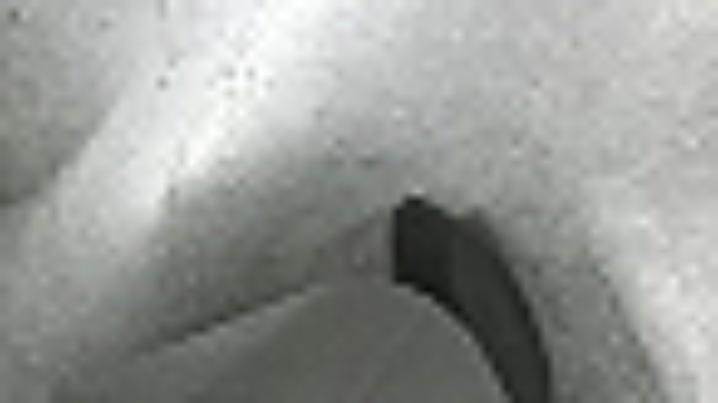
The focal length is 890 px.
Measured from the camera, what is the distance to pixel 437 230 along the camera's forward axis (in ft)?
1.339

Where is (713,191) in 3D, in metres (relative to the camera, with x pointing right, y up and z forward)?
(0.169, 0.004, 0.431)

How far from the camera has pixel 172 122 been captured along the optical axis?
0.549 meters

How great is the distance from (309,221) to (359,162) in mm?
48

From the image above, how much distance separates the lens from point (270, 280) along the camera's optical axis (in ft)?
1.762

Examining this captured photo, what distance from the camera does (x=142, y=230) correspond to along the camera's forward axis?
570 mm

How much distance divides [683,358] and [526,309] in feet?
0.271

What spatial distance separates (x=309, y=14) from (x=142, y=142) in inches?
5.50

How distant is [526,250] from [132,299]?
26.5cm

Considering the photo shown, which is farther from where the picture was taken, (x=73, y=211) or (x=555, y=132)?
(x=73, y=211)

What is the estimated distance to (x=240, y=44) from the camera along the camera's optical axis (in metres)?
0.522

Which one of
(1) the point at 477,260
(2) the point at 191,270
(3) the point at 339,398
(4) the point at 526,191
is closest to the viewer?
(3) the point at 339,398

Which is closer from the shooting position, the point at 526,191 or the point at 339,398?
the point at 339,398

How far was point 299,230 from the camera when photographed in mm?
524

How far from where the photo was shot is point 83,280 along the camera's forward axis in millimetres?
596

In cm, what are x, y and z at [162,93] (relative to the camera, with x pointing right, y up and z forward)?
(-12.1, 6.6, 54.8)

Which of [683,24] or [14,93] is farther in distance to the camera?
[14,93]

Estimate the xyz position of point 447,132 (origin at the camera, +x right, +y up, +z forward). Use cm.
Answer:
(4.7, 3.6, 48.0)

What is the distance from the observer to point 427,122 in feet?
1.584

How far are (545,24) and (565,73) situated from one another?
26mm

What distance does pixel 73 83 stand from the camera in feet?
1.881

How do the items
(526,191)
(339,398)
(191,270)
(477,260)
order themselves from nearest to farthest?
(339,398), (477,260), (526,191), (191,270)

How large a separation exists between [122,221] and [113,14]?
0.130 meters
